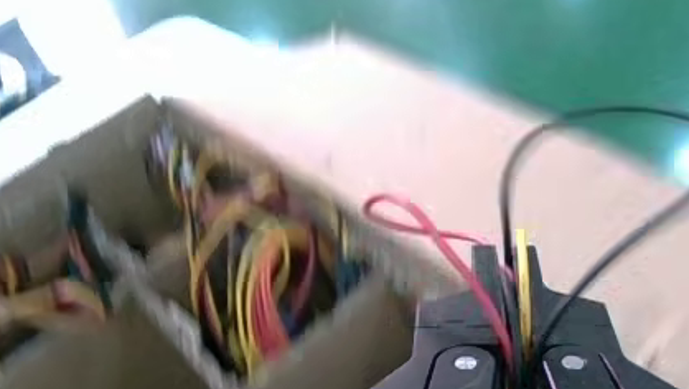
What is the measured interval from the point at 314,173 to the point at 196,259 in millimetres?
65

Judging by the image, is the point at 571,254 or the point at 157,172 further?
the point at 157,172

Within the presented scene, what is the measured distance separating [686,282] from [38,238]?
1.031 feet

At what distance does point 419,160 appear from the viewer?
33.7 cm

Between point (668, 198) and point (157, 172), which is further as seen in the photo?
point (157, 172)

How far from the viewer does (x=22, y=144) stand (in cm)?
88.9

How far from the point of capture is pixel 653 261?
261 millimetres

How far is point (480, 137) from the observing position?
0.34m

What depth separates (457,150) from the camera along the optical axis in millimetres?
338

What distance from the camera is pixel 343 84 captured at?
40.1 centimetres

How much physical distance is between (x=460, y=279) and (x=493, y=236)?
0.03 m

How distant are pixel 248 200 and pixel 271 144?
4.8 centimetres

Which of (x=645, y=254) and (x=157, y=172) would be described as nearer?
(x=645, y=254)

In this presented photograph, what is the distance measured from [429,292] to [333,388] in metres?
0.06

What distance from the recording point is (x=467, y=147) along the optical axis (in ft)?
1.11

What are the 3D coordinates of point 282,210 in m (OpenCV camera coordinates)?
(-0.026, 0.007, 0.325)

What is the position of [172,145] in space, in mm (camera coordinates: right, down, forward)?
(-84, -23, 382)

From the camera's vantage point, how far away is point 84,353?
1.057 feet

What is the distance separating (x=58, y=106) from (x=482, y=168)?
0.74m

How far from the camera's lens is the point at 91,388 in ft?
1.08

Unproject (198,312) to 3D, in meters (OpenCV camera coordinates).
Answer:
(-0.062, 0.052, 0.322)
